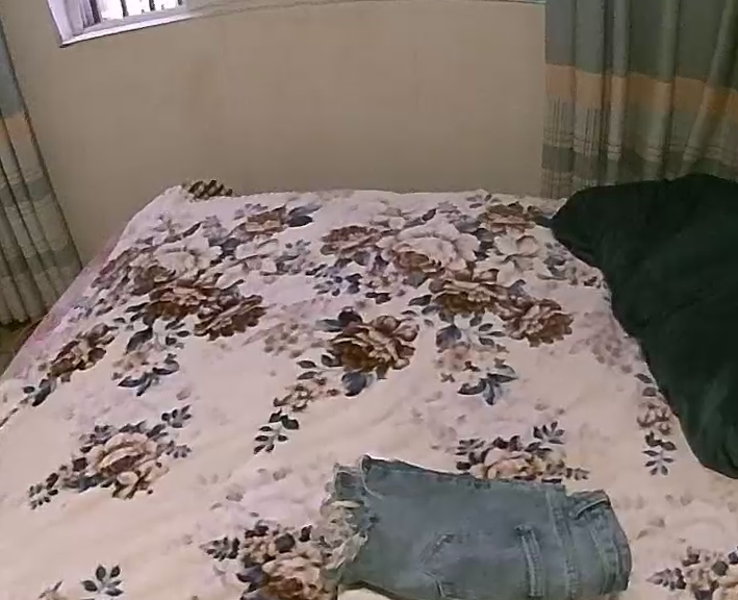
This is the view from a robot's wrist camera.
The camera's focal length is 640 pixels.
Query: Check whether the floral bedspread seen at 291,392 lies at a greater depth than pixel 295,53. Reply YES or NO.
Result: NO
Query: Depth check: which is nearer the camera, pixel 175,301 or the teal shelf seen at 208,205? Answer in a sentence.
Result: I can't find the teal shelf in this picture.
